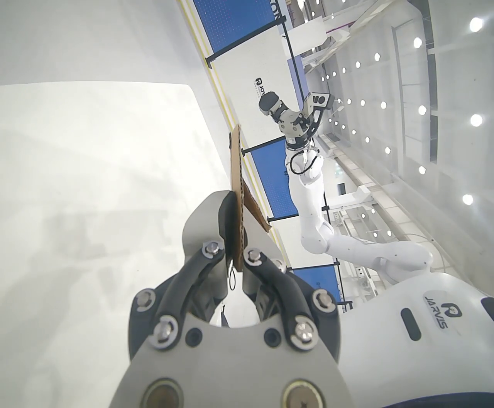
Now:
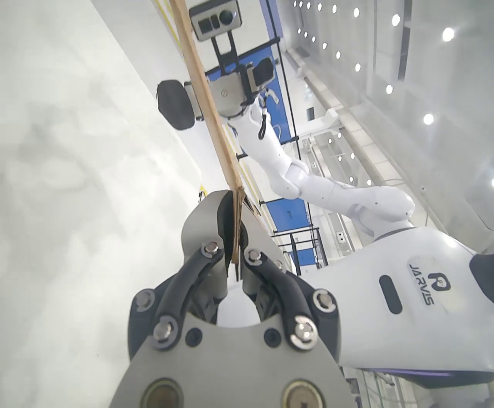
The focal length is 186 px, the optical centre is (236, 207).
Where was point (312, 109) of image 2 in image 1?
[342, 184]
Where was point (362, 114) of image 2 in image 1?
[396, 192]
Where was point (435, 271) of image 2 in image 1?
[447, 302]
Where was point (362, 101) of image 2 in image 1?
[394, 180]
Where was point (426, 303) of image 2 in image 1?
[440, 327]
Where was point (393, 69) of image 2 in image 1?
[424, 152]
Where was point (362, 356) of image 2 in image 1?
[386, 388]
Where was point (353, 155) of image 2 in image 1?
[389, 232]
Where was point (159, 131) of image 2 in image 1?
[221, 181]
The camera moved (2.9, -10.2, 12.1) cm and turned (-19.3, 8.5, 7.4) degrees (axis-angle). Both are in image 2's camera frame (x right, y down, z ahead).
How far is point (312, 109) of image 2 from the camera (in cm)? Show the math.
Match in image 1: (342, 184)
Lens distortion: small
With the camera's turn undone = (342, 184) rotated by (19.3, -8.5, -7.4) degrees = (310, 106)
Disparity in y = 106 − 109 = -3 px, too small to triangulate
Estimated depth ≈ 580.0 cm
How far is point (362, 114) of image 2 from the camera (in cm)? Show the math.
Match in image 1: (396, 192)
Lens distortion: too large to triangulate
Estimated depth ≈ 486.8 cm
